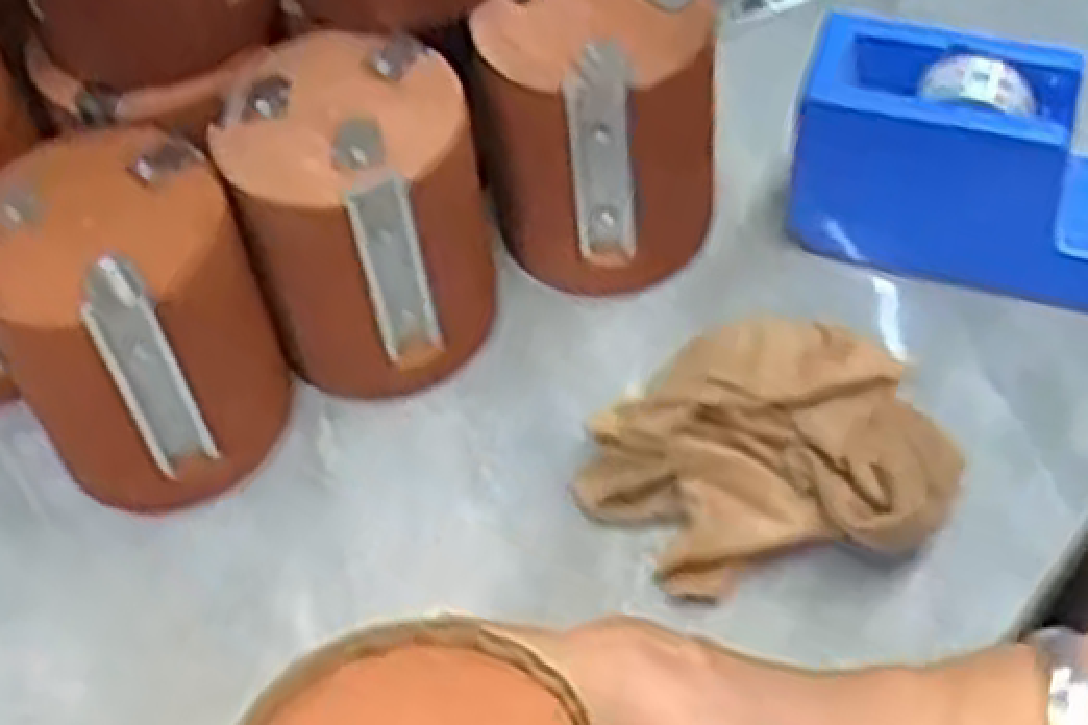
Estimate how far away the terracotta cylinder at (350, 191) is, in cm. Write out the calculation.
Edges: (346, 30), (346, 397)
Physical span ≈ 12.2 cm
Apparent span = 397 − 30 = 367 px
Focal length ≈ 1490 px
Depth = focal length × physical span / apparent span = 1490 × 12.2 / 367 = 49.5 cm
